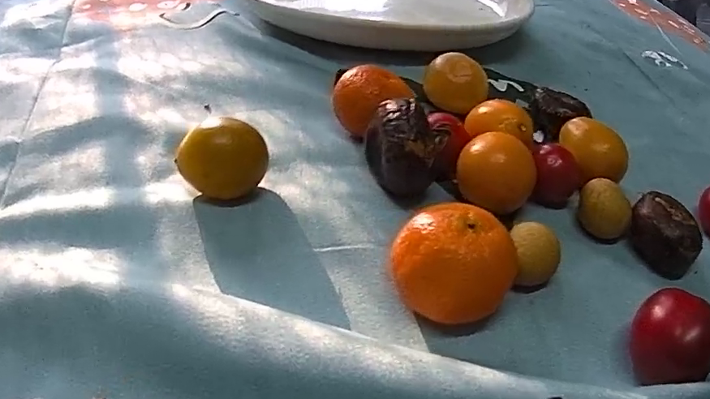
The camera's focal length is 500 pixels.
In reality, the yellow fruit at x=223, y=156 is 0.040 metres wide.
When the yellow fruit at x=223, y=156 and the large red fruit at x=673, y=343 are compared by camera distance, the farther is the yellow fruit.
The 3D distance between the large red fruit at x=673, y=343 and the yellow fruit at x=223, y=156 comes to 0.195 metres.
